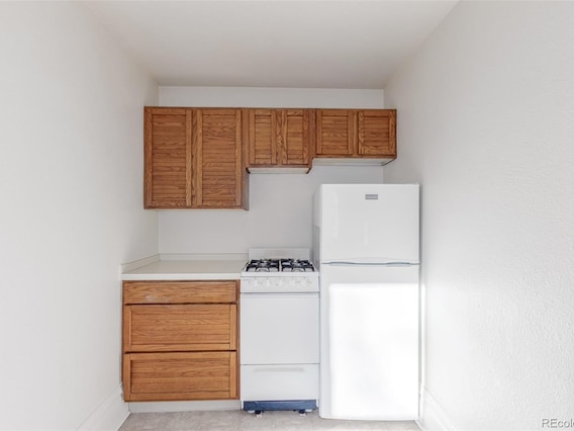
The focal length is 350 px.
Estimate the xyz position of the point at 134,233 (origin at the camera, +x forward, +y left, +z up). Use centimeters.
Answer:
(254, 112, -13)

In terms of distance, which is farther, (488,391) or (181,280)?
(181,280)

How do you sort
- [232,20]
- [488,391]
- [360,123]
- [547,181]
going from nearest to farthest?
[547,181], [488,391], [232,20], [360,123]

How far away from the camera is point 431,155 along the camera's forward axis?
215 centimetres

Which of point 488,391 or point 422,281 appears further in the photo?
point 422,281

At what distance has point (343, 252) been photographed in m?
2.25

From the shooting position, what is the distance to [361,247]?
225 cm

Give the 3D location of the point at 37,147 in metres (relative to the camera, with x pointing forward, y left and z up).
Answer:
(1.45, 1.05, 0.29)

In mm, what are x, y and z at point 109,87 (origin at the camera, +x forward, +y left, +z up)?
(2106, 1089, 785)

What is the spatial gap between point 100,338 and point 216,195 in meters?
1.23

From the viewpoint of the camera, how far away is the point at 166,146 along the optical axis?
267cm

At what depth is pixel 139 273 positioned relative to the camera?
232 centimetres

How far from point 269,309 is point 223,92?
6.27 feet

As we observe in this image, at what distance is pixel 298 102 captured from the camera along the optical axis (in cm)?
308

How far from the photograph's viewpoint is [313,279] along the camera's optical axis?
2.34m

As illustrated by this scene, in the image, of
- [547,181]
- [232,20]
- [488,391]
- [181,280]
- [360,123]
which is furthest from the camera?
[360,123]

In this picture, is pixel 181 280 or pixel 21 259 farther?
pixel 181 280

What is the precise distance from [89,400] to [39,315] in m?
0.71

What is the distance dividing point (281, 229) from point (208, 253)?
27.1 inches

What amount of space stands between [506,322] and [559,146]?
0.72m

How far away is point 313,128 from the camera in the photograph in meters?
2.71

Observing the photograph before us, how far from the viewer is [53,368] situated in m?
1.55

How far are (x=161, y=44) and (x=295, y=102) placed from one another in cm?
123
